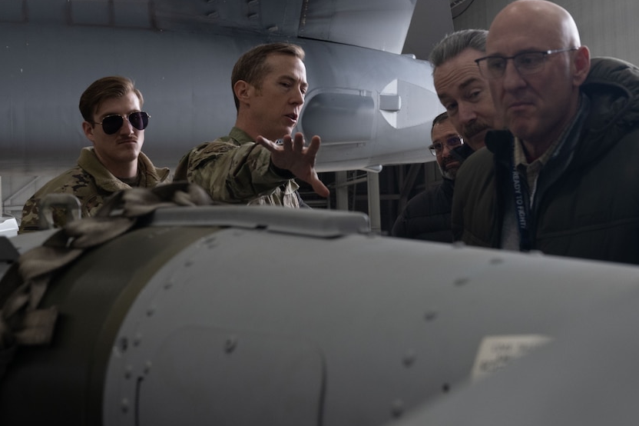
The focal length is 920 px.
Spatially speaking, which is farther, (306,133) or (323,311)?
(306,133)

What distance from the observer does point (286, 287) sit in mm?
1341

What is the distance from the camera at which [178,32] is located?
628 cm

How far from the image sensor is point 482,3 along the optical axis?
652 inches

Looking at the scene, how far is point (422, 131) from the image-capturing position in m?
6.71

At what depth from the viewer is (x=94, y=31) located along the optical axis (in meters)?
6.15

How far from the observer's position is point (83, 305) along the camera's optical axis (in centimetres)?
162

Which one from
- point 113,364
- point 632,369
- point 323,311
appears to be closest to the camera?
point 632,369

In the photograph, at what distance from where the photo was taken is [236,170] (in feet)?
8.12

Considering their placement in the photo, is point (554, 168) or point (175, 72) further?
point (175, 72)

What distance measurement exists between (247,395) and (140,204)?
0.65m

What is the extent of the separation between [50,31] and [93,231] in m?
4.74

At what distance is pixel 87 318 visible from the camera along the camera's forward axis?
1594mm

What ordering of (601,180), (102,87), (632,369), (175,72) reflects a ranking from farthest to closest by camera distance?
(175,72) → (102,87) → (601,180) → (632,369)

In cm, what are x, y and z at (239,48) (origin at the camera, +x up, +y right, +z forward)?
(115, -56, 633)

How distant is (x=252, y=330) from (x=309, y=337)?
4.8 inches

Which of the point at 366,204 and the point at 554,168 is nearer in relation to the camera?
the point at 554,168

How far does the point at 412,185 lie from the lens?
19.0m

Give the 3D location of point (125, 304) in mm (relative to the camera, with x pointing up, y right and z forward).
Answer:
(-154, -326, 1550)

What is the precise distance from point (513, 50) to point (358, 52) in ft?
15.0

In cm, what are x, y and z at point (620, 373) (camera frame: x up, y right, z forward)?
(-10, 18, 57)

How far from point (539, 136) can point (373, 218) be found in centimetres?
1576

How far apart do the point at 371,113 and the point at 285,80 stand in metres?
3.68
